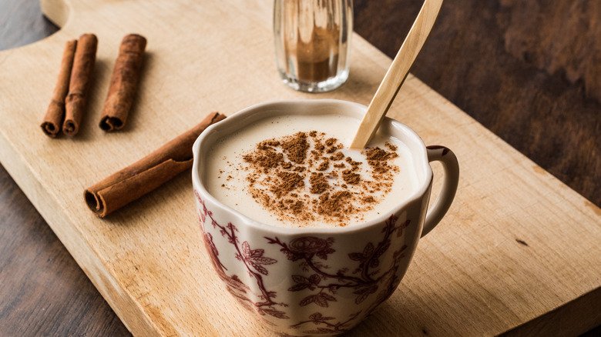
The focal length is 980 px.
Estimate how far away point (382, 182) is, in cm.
34.1
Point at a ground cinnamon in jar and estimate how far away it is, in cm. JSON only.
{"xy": [316, 54], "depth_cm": 49.3}
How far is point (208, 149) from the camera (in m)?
0.36
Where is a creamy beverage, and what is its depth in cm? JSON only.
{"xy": [308, 171], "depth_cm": 34.7}
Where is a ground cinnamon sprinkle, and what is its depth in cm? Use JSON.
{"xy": [316, 180], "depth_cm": 34.2}
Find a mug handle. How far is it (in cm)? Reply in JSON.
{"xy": [446, 185], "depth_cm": 35.8}
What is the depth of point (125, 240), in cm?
40.5
